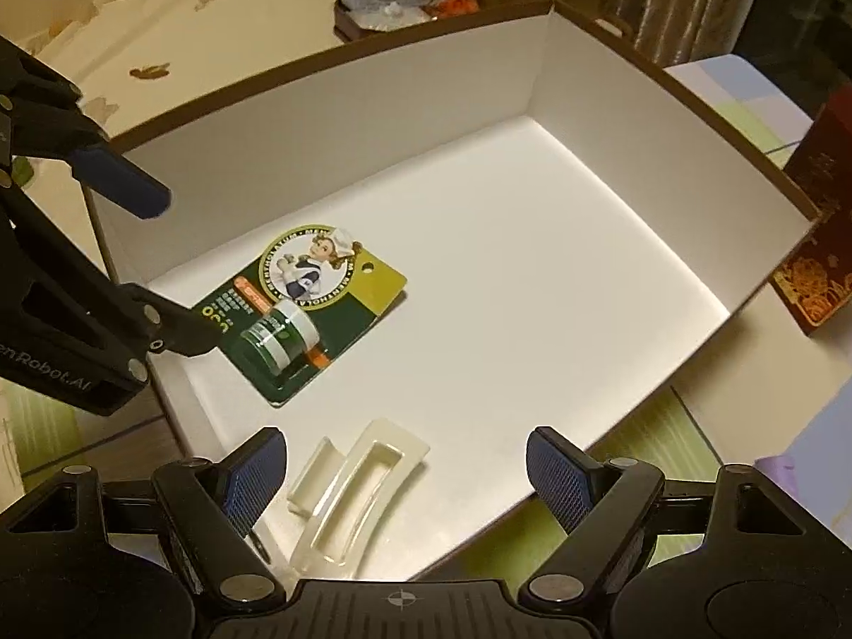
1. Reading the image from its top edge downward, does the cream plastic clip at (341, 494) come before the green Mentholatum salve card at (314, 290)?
no
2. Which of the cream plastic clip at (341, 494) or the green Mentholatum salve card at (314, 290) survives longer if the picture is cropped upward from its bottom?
the green Mentholatum salve card
